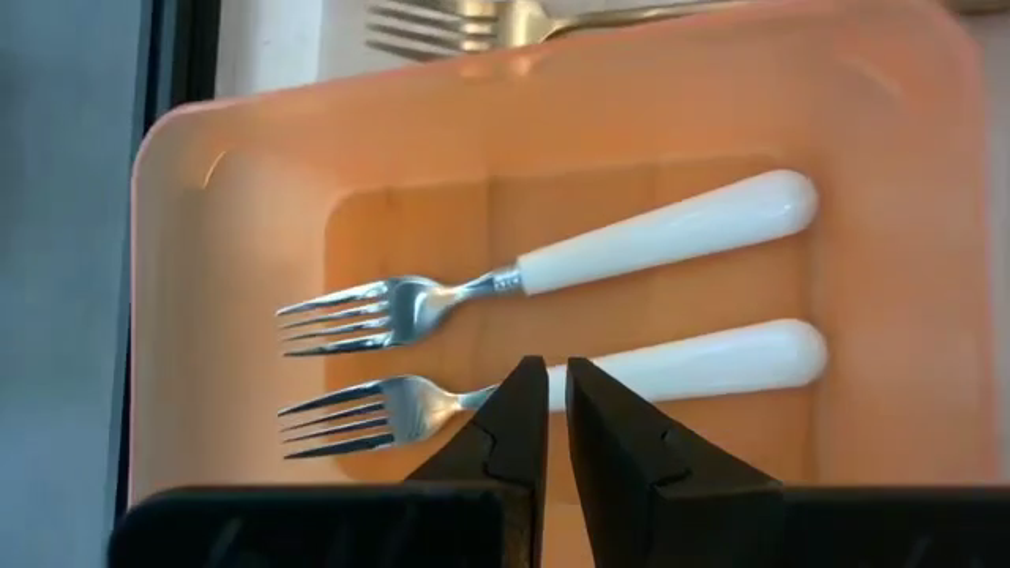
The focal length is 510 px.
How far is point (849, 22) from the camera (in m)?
0.142
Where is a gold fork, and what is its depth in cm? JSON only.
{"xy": [447, 29], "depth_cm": 17.7}
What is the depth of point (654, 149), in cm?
15.7
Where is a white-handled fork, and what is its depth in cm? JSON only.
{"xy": [751, 212], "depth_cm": 13.6}
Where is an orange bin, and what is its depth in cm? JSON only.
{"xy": [418, 171], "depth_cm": 18.0}
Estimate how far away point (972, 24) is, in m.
0.133
